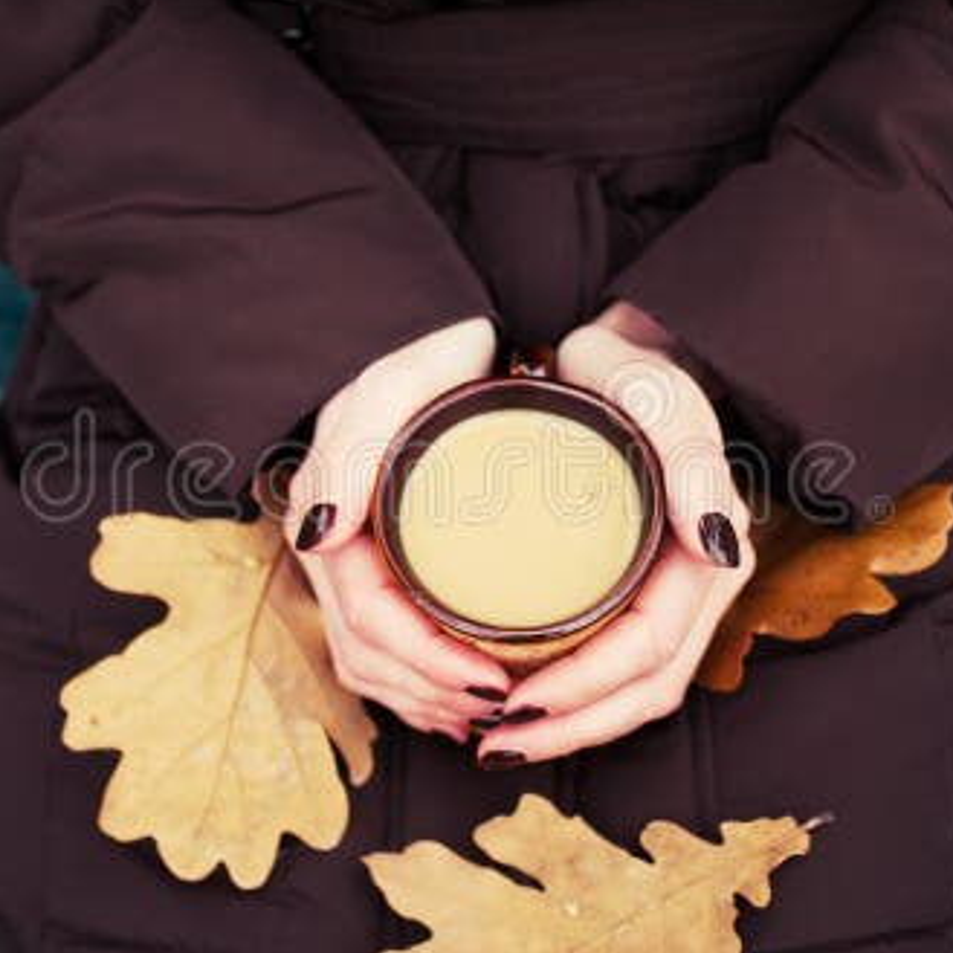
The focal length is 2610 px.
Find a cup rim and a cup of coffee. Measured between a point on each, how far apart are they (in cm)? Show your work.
Cup rim: pixel (548, 404), depth ≈ 77.5 cm
Cup of coffee: pixel (519, 514), depth ≈ 76.2 cm
Offset in the image plane ≈ 3.4 cm
Depth offset = 77.5 - 76.2 = 1.3 cm
Distance = sqrt(offset in the image plane^2 + depth offset^2) = sqrt(3.4^2 + 1.3^2) = 3.6 cm
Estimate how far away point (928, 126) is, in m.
0.81
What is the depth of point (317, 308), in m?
0.82
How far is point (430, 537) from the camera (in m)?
0.76
